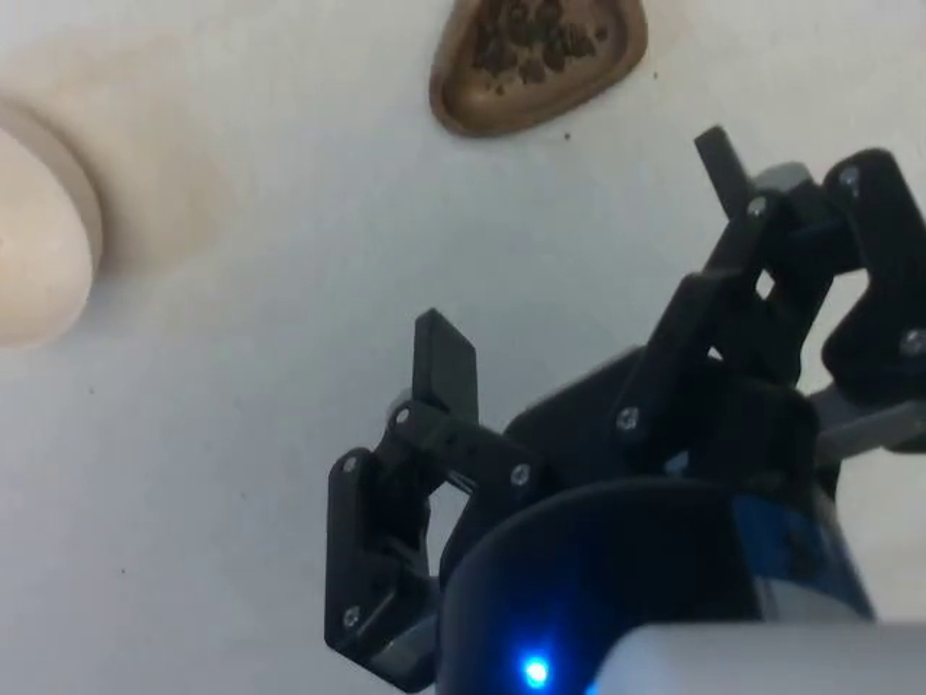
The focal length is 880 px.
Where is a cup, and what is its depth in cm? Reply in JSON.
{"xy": [38, 232], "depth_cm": 43.9}
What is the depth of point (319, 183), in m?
0.423
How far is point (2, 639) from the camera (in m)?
0.633
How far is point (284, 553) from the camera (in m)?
0.567
